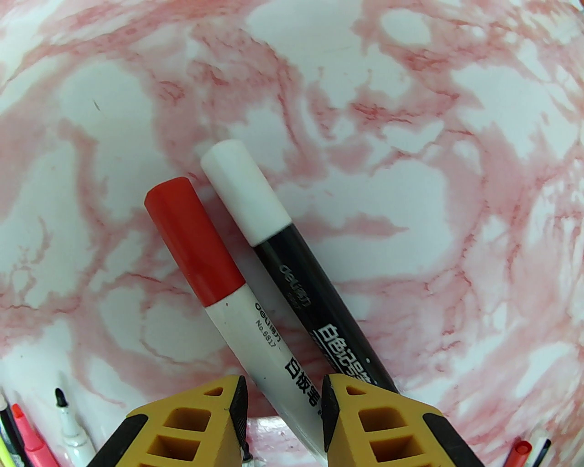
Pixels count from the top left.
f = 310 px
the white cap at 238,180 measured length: 3 centimeters
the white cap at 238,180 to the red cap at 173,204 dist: 2 centimeters
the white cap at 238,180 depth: 9 centimeters
